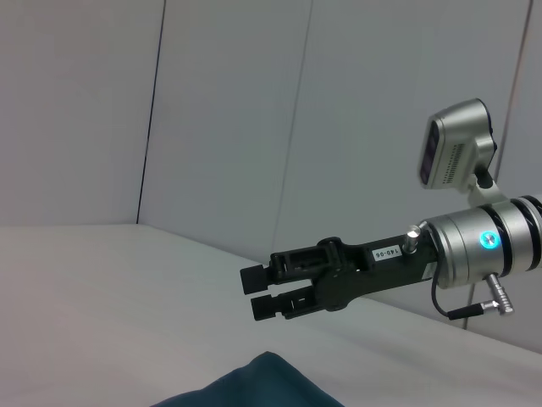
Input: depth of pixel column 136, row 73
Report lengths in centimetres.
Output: 117.9 centimetres.
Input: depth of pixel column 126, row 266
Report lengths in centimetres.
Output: 86.5 centimetres.
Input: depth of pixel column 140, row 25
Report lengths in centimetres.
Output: 116.4 centimetres.
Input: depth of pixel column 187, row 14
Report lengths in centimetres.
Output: 117.1 centimetres.
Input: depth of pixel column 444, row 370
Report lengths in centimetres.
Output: 63.7 centimetres.
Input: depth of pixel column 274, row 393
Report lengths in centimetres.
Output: 48.2 centimetres.
